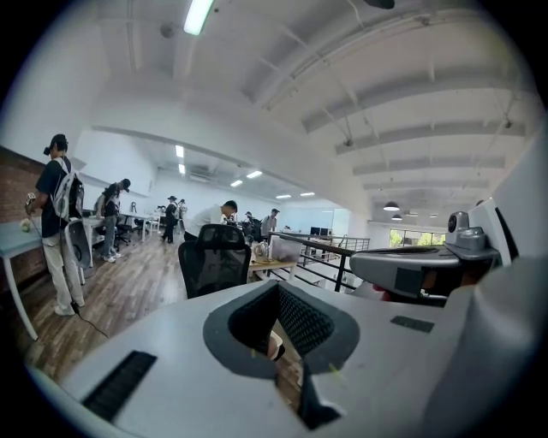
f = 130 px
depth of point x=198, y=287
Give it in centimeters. 71.9 cm
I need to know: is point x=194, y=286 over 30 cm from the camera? Yes
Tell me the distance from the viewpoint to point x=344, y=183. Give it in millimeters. 4369 mm
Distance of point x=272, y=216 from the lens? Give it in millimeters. 3637 mm
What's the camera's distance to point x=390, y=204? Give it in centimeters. 330.9 cm
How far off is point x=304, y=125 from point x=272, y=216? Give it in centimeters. 251.8 cm
